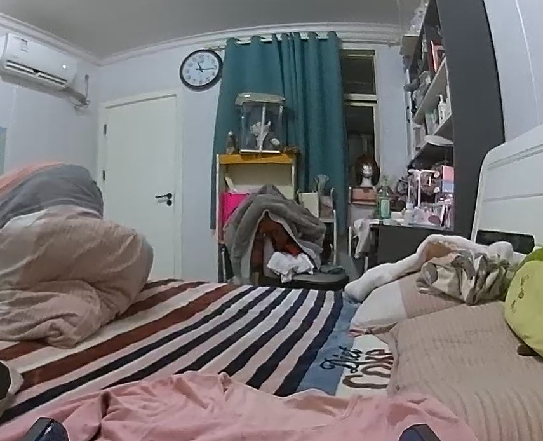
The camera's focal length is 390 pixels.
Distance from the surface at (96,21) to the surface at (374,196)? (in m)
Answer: Approx. 2.828 metres.
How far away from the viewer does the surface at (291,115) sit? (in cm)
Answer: Approx. 318.7 centimetres.
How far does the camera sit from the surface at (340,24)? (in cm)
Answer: Approx. 317.1 centimetres.
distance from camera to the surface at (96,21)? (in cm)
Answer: Approx. 293.9 centimetres.
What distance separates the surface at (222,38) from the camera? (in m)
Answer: Approx. 3.394 metres.
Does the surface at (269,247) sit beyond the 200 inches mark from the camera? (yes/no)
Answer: No.
